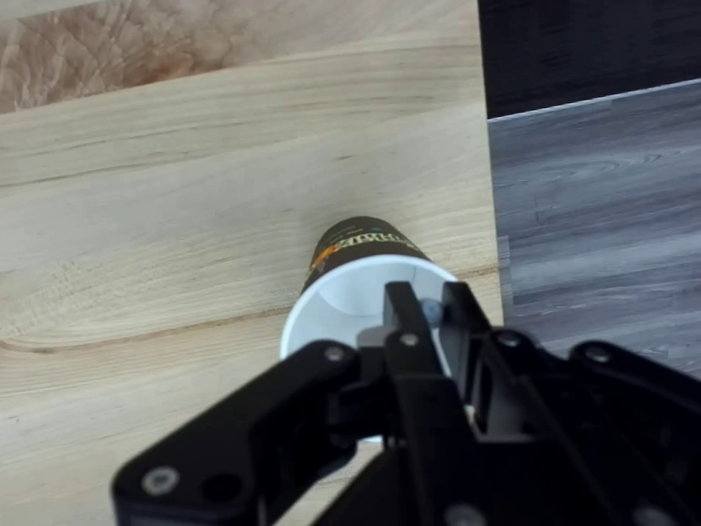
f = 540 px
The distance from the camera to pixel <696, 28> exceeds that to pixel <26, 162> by 86 cm.
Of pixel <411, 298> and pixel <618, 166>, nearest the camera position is pixel <411, 298>.
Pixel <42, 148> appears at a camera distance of 29 cm.
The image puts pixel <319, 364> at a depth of 11 cm.
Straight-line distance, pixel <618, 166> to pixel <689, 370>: 63 cm.
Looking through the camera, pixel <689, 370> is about 147 cm away.
